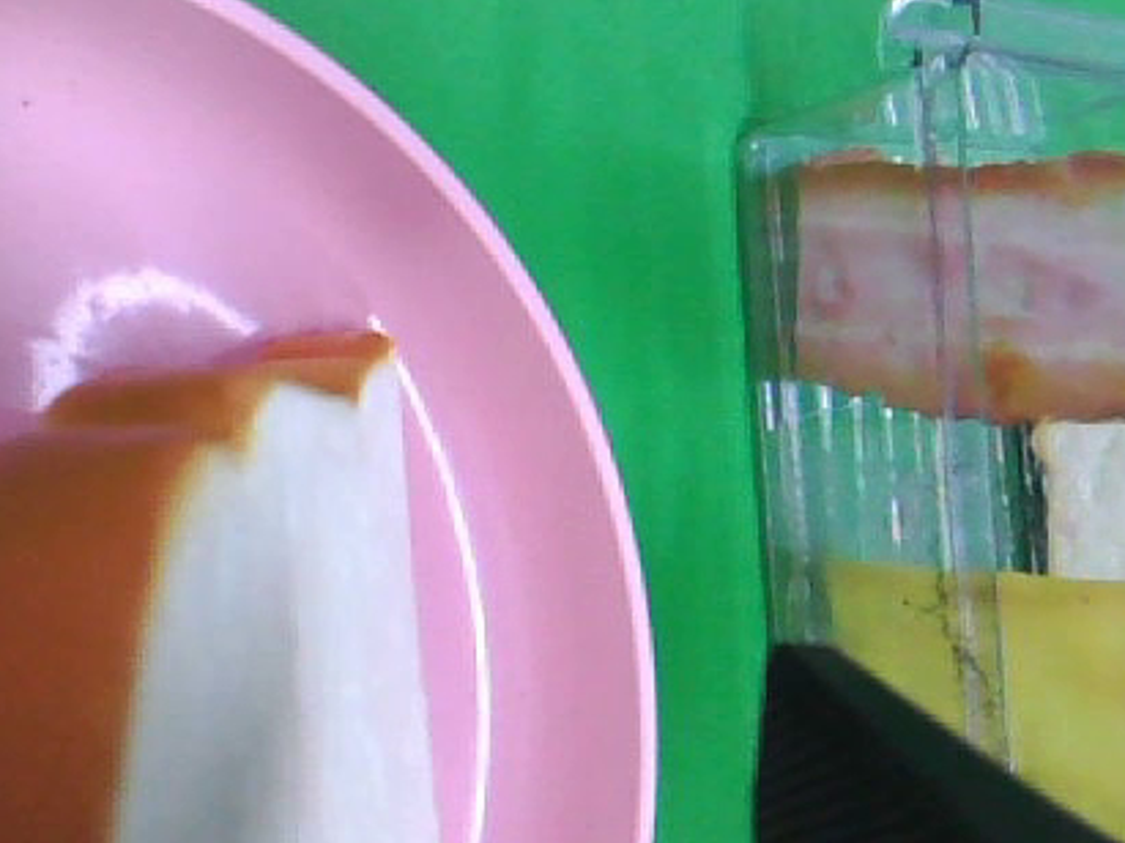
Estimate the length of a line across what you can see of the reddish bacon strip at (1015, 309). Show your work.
Actual size ~ 4.3 cm
Endpoints: (1015, 162), (1015, 420)
Size in the image = 420 - 162 = 258 px
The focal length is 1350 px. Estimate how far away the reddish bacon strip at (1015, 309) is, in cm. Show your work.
Depth = focal length * actual size / size in the image = 1350 * 4.3 / 258 = 22.5 cm
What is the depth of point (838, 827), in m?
0.103
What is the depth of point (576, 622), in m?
0.212
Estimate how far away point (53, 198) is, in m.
0.181
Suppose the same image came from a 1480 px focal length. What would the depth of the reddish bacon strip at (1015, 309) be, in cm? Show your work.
Depth = focal length * actual size / size in the image = 1480 * 4.3 / 258 = 24.7 cm
